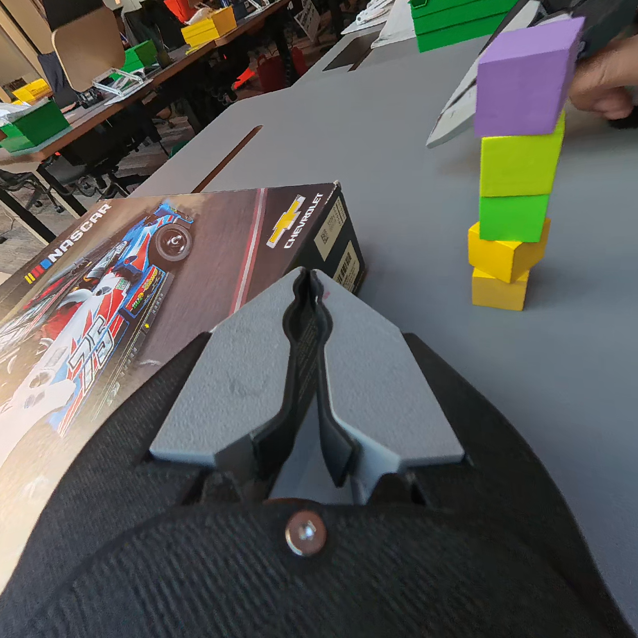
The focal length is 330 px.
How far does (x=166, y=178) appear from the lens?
1.683 ft

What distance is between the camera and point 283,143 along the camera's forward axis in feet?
1.476

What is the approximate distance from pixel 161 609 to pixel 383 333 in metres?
0.073

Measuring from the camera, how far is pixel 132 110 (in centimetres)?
154.5

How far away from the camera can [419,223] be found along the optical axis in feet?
0.846

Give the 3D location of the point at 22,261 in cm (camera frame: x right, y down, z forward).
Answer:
(-233.7, -46.8, 250.5)

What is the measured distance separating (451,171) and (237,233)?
20.3cm

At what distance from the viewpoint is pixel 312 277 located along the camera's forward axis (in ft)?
0.408

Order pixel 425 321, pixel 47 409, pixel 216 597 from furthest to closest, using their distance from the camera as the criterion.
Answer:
pixel 425 321, pixel 47 409, pixel 216 597

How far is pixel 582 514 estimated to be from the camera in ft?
0.429

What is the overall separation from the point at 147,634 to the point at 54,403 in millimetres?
157

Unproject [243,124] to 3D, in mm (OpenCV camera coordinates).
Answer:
(-134, -345, 560)

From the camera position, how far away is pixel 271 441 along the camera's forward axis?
0.234 feet

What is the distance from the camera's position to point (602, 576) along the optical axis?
12.0cm

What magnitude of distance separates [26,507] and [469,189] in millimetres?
321

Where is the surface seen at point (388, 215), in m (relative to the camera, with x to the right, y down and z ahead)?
(0.058, -0.089, 0.275)

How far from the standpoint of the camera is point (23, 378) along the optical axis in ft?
0.589

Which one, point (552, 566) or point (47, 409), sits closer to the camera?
point (552, 566)

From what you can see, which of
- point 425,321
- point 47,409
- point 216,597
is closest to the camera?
point 216,597

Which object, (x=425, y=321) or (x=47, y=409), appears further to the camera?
(x=425, y=321)

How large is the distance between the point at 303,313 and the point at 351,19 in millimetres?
4905

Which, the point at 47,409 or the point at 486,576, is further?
the point at 47,409

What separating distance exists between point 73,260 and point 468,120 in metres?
0.314
